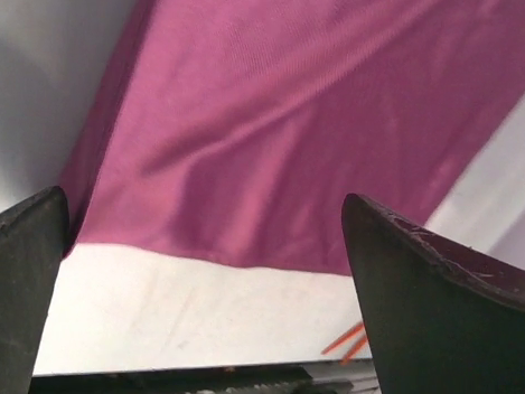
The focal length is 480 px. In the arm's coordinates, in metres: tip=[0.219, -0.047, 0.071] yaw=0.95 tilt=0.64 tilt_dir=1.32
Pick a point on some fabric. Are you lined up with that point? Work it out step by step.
Fabric: at (363, 3)
Going straight down, the gripper lands at: (112, 112)
Offset right in the picture ~ 0.145 m
Offset up in the picture ~ 0.010 m
Picture right, in the arm's axes = (cos(yaw), sin(yaw)) = (cos(0.95), sin(0.95)) = (0.582, 0.813)
Picture up, in the arm's axes = (-sin(yaw), cos(yaw)) = (-0.813, 0.582)
Move = offset right * picture right + offset up * picture up = 0.145 * (0.582, 0.813) + 0.010 * (-0.813, 0.582) = (0.076, 0.124) m
New position = tip + move = (0.219, -0.047) + (0.076, 0.124) = (0.295, 0.077) m
Length of the move = sqrt(0.076**2 + 0.124**2) = 0.145 m
Lined up (within 0.02 m)? 0.145 >= 0.02, so no
